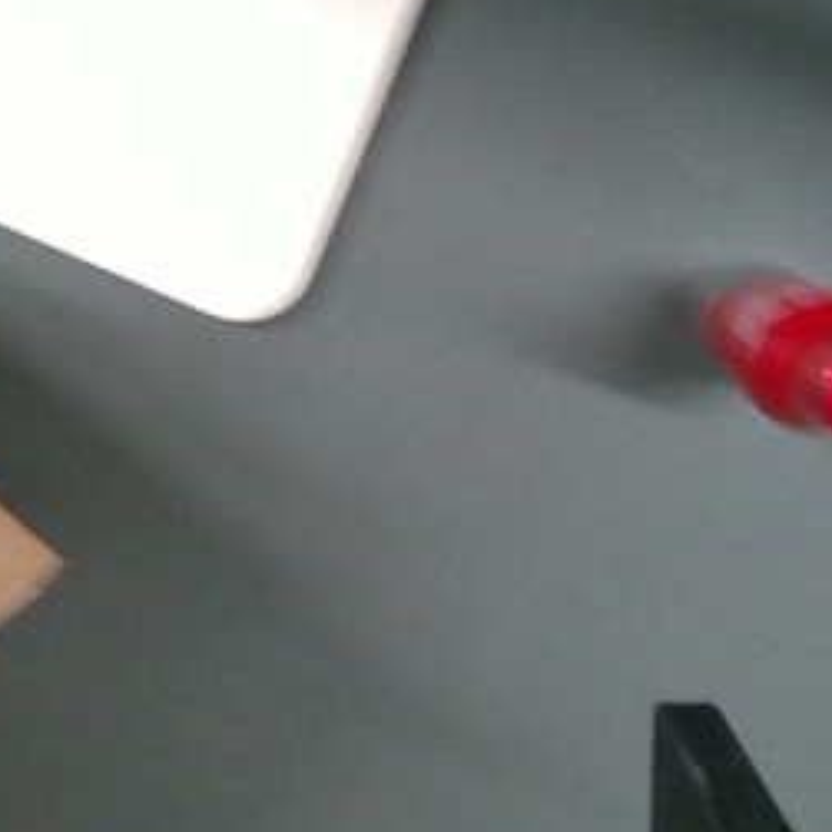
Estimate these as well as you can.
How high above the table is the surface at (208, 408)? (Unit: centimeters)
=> 0.0 cm
